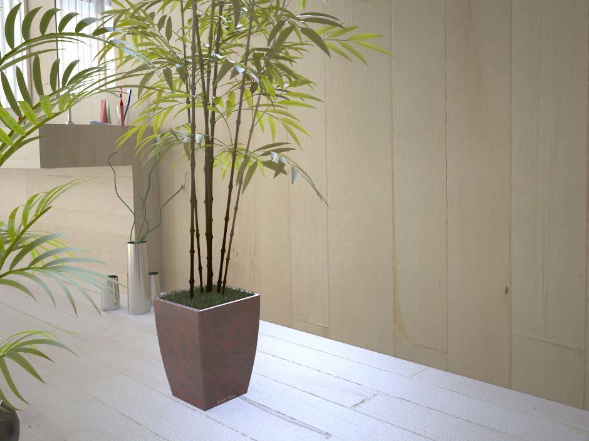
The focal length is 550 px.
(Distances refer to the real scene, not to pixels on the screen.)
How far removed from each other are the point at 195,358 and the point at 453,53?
3.47 feet

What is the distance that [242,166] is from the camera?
1.34 metres

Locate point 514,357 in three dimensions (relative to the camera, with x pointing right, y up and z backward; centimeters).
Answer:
(58, -36, -149)

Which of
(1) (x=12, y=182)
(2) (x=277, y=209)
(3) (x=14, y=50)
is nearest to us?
(3) (x=14, y=50)

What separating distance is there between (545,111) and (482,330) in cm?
61

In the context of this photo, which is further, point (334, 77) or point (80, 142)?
point (80, 142)

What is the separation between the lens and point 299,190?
6.43 ft

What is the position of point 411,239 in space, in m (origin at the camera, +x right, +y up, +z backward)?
(0.35, -0.06, -1.66)

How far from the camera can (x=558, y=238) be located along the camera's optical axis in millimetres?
1370

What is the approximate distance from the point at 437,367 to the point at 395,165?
609 millimetres

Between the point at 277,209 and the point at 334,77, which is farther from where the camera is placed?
the point at 277,209

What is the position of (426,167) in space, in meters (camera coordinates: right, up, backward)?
(0.38, 0.15, -1.60)

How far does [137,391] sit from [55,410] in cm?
20

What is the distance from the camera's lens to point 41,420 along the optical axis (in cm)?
140

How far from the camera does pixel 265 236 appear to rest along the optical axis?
210 cm

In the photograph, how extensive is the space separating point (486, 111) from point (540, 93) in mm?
144

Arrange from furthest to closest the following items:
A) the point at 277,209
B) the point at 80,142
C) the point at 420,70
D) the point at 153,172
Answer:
the point at 153,172, the point at 80,142, the point at 277,209, the point at 420,70

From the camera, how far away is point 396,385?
154cm

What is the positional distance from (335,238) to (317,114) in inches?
16.6

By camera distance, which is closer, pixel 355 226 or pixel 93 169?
pixel 355 226

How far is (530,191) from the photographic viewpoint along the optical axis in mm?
1403

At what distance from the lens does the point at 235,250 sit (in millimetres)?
2238

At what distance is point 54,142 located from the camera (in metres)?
2.21
